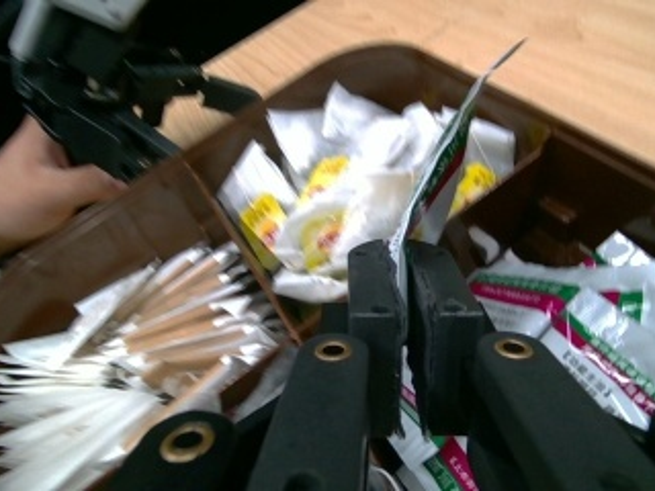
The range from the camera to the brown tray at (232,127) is 9 in.
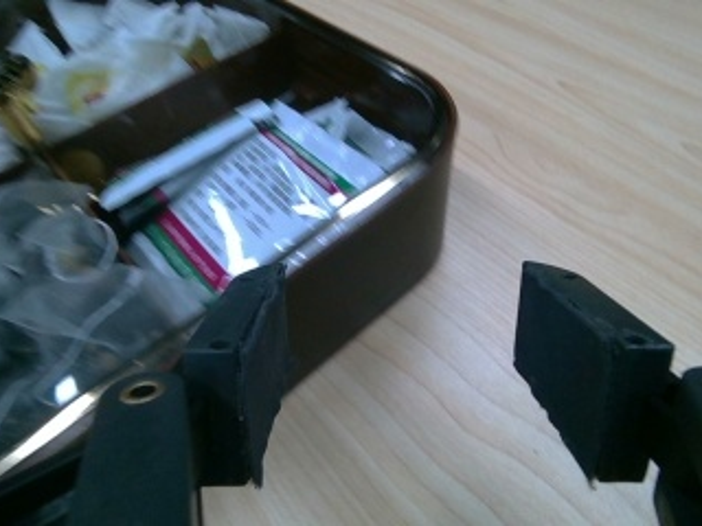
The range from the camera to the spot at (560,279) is 4 in.
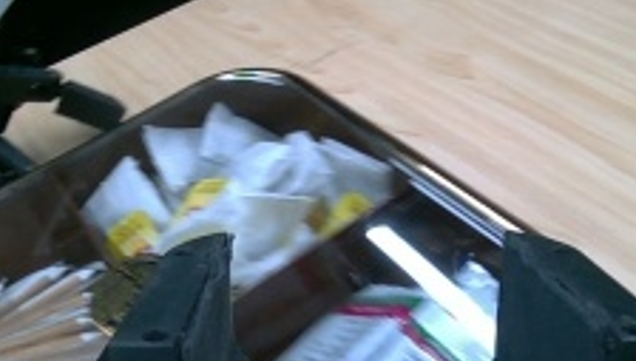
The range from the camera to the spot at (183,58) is 19 in.
